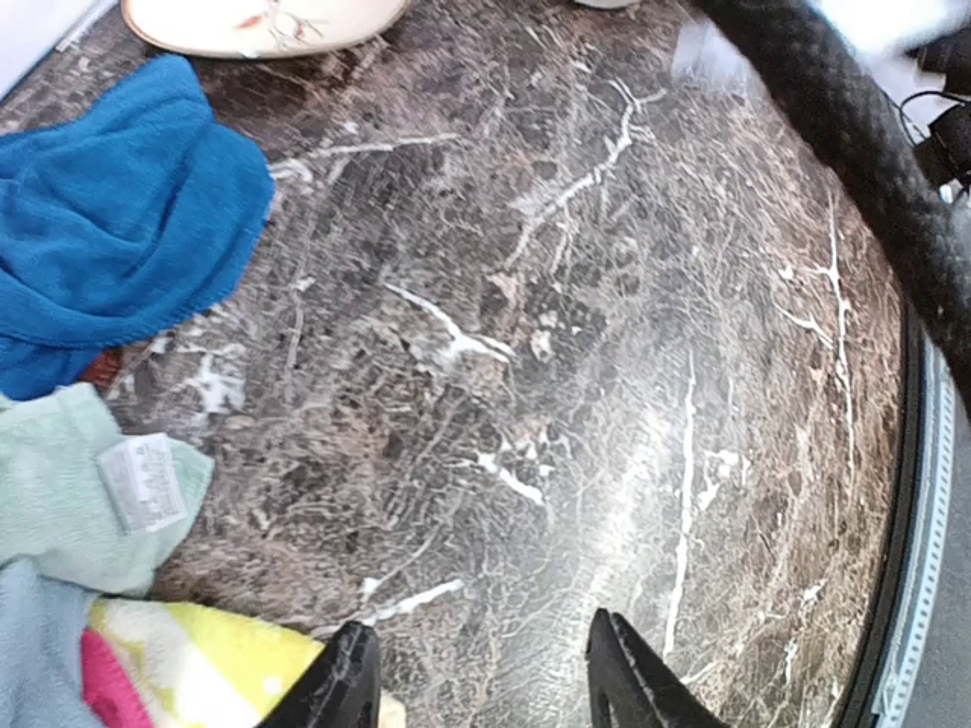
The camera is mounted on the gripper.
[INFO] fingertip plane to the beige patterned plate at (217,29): 24 cm.
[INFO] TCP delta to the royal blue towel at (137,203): 15 cm left / 8 cm up / 14 cm forward.
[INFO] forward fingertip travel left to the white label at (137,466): 5 cm.
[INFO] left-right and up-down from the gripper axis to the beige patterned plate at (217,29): 16 cm left / 18 cm up.
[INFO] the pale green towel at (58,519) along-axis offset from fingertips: 3 cm.
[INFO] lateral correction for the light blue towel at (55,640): Left.
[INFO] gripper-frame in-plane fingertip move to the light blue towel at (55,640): 15 cm left / 5 cm down.
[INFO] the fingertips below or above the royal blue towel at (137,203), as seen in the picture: Below.
